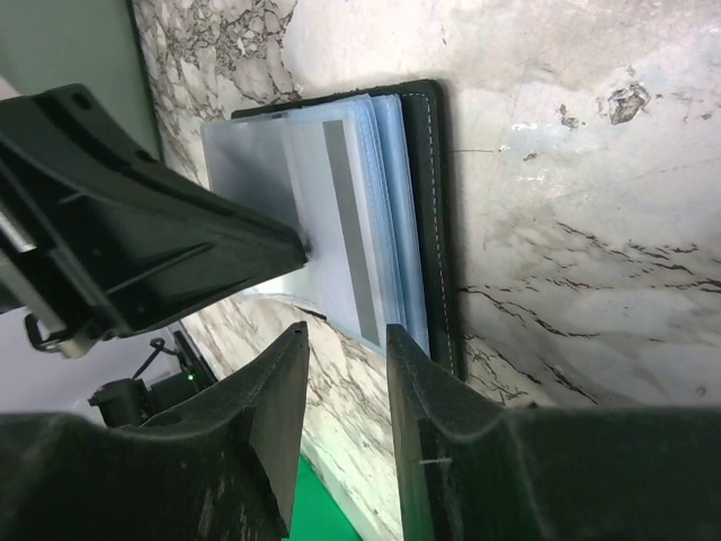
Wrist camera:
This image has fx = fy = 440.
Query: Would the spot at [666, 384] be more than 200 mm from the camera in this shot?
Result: No
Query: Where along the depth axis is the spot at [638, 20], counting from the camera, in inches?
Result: 3.3 in
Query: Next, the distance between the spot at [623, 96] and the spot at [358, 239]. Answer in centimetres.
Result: 9.2 cm
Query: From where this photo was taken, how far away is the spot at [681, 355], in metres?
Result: 0.097 m
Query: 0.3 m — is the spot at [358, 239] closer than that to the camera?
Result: Yes
